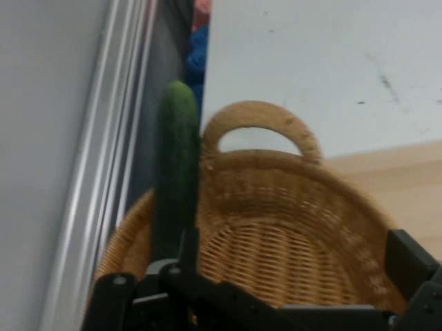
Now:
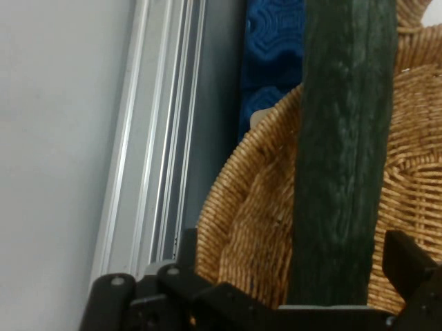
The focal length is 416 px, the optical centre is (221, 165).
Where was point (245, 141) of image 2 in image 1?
[130, 211]
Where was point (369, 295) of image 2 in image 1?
hidden
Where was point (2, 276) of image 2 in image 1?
out of view
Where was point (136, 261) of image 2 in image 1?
[77, 290]
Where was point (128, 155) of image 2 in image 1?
[76, 213]
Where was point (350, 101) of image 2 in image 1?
[170, 195]
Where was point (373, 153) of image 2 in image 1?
[182, 220]
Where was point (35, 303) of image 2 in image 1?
[4, 318]
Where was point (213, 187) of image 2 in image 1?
[111, 238]
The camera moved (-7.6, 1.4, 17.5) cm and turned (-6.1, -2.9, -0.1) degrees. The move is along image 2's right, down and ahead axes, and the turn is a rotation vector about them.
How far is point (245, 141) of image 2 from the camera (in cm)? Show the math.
Match in image 1: (130, 211)
Lens distortion: small
Without the rotation = (130, 211) rotated by (6.1, 2.9, 0.1) degrees = (152, 166)
Shift in x = 152 − 245 = -93 px
Pixels from centre = 152 − 221 = -69 px
Depth = (focal length × move right − pixels from centre × move ahead) ÷ shift = (416 × (-7.6) − (-69) × 17.5) ÷ (-93) = (-3161.6 − (-1207.5)) ÷ (-93) = -1954.1 ÷ (-93) = 21.0 cm
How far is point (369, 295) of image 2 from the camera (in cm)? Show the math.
Match in image 1: hidden, so can't triangulate
Depth ≈ 23.6 cm
